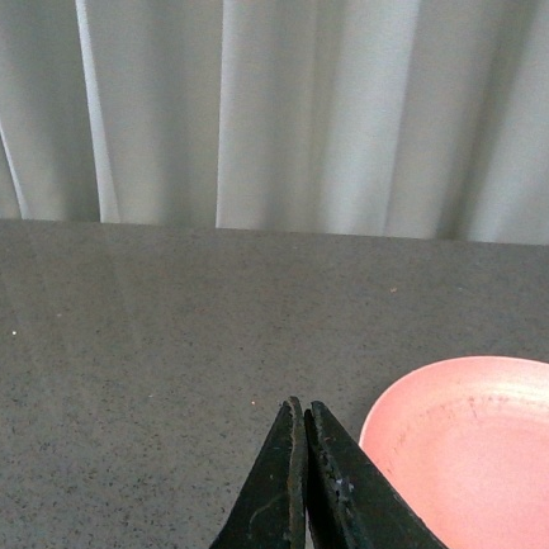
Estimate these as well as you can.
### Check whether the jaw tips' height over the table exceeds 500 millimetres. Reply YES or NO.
NO

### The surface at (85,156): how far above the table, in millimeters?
91

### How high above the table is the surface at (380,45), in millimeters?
216

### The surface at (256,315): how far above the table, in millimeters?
0

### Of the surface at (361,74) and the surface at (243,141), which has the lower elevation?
surface at (243,141)

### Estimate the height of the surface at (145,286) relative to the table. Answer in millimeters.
0

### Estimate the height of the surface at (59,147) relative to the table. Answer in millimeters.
106

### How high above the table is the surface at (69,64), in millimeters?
198

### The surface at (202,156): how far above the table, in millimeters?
95

